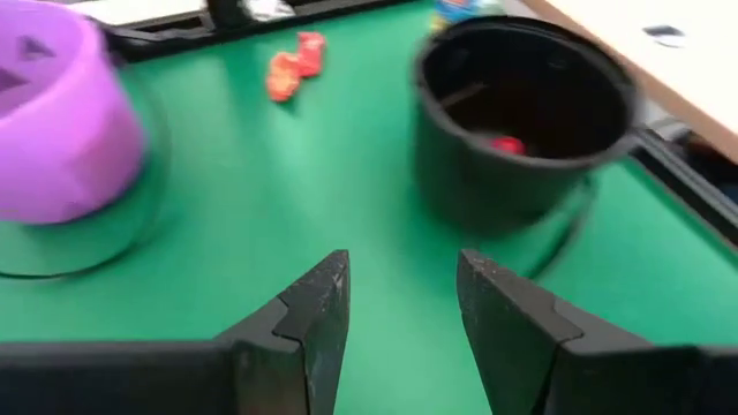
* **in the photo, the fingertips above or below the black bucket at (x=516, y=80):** Below.
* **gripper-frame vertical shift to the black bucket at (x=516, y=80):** 0.042 m up.
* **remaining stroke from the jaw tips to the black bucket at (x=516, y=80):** 0.298 m.
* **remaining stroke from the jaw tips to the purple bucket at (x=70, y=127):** 0.189 m.
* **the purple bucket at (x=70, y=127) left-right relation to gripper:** Left.
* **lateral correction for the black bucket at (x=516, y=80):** Right.
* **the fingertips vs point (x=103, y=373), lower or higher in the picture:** Higher.
